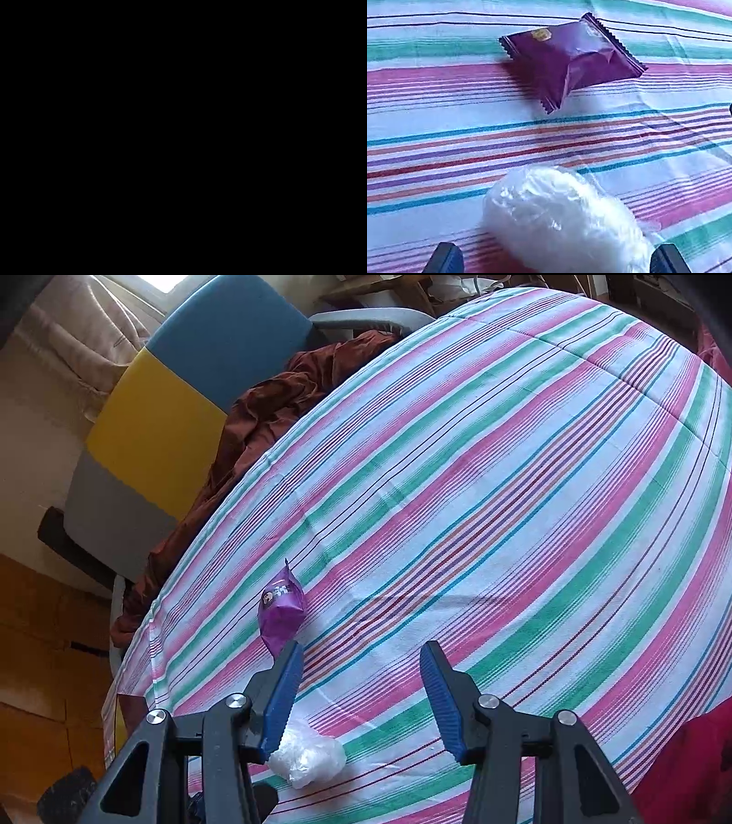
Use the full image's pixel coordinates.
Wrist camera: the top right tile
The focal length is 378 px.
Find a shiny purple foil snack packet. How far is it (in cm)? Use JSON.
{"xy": [572, 59], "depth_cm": 18.1}
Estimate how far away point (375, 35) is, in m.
0.174
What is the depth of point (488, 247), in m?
0.149
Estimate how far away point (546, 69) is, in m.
0.187
